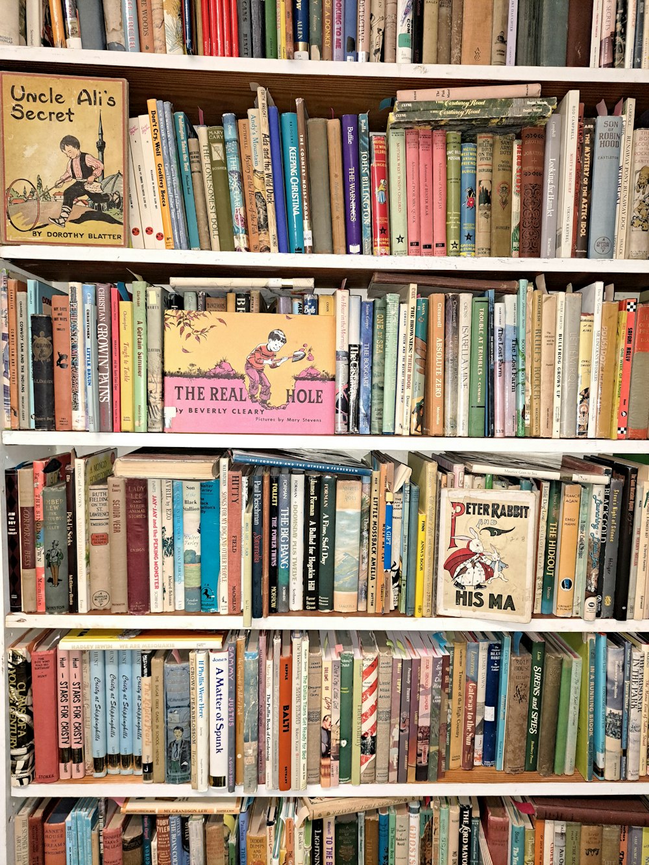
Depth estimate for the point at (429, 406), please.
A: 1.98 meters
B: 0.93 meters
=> B
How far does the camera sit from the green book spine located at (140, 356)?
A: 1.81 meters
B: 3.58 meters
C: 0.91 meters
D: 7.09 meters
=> C
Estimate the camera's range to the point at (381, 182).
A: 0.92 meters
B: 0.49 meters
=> A
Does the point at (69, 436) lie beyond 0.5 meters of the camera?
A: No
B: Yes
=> B
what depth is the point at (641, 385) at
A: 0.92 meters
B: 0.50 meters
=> A
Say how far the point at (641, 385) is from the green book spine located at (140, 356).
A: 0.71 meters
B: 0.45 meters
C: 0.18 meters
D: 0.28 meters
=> A
